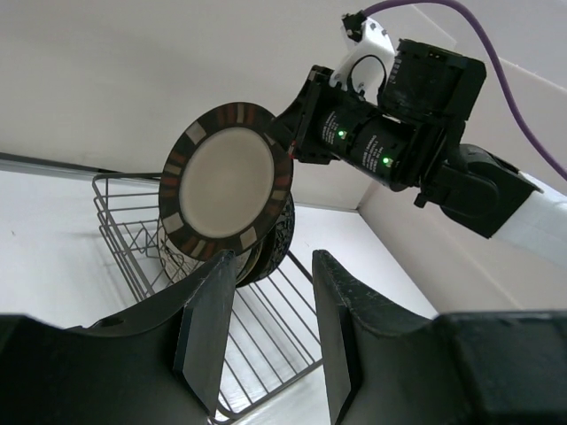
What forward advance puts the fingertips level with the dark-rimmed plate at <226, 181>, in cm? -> Roughly 26.0 cm.
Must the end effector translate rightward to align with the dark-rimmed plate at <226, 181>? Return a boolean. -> False
